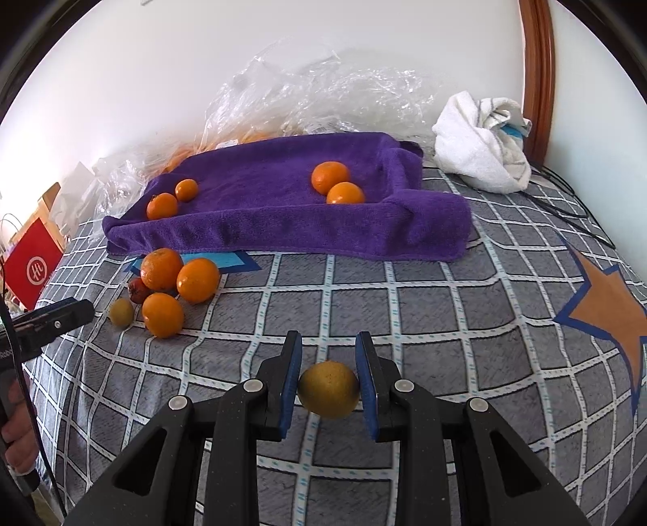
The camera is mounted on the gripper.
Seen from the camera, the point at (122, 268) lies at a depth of 8.7 inches.
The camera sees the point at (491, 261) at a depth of 6.2 inches.
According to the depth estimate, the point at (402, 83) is 11.4 inches from the camera.
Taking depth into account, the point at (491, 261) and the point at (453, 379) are 3.7 inches apart.
